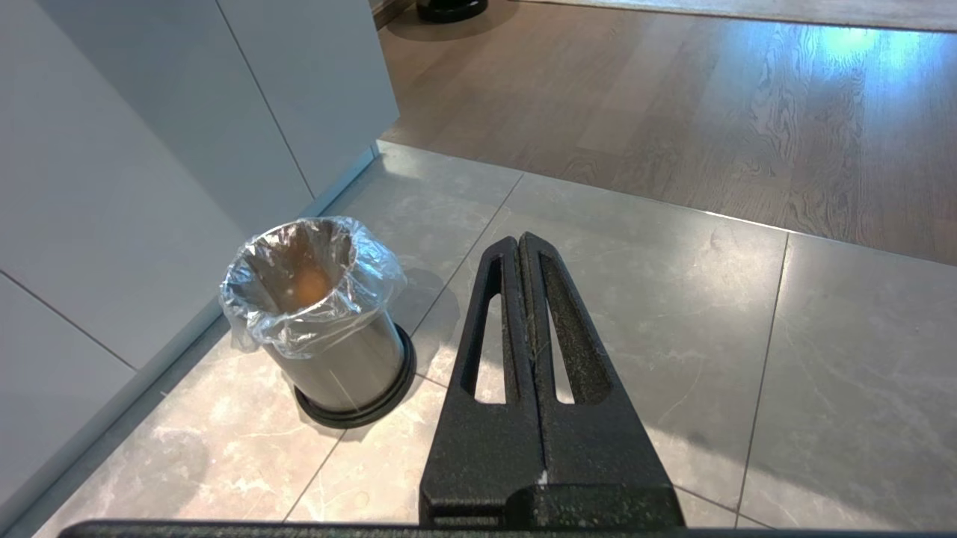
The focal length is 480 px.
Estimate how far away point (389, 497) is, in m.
0.74
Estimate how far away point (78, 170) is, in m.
0.67
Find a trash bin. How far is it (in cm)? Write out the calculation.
Location: (314, 282)
Endpoints: (250, 239), (408, 388)
Span in the image = sqrt((408 - 250)^2 + (388 - 239)^2) = 217 px
Actual span ≈ 35.9 cm
Depth = focal length * actual span / span in the image = 480 * 35.9 / 217 = 79.4 cm
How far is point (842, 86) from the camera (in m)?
1.25
